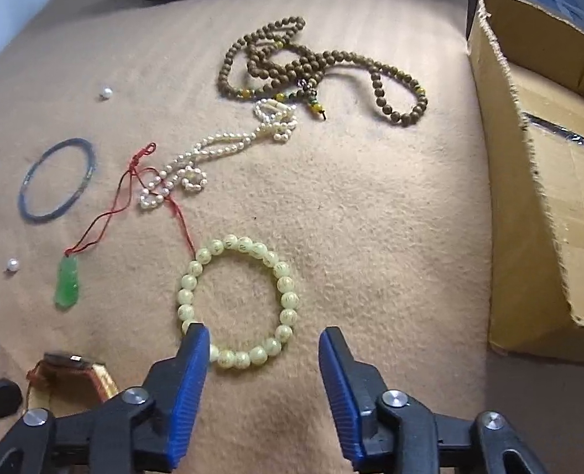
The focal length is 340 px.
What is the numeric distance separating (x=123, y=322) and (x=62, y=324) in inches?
1.64

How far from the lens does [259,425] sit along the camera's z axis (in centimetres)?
13.0

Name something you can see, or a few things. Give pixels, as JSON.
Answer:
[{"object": "white pearl strand", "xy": [199, 156]}, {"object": "pale yellow bead bracelet", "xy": [236, 301]}, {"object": "brown bead necklace", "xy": [312, 69]}]

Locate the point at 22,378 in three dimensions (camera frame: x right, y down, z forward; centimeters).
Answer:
(-15.3, 8.2, 13.7)

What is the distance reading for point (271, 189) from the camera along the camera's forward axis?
0.592 feet

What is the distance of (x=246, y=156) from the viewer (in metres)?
0.19

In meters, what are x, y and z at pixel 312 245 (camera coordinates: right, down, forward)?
(0.010, 0.004, 0.165)

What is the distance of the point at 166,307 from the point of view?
15.4 centimetres

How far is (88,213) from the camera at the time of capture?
18.2 cm

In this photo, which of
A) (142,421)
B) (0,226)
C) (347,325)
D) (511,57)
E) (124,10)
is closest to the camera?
(142,421)

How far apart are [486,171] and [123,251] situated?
0.708 feet

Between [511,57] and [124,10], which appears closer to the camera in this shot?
[511,57]

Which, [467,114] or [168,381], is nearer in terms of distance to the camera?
[168,381]

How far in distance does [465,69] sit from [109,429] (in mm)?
307

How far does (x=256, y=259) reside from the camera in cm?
16.3

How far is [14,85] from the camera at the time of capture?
27.1 centimetres

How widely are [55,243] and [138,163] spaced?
0.243ft

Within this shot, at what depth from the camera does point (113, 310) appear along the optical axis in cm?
15.4
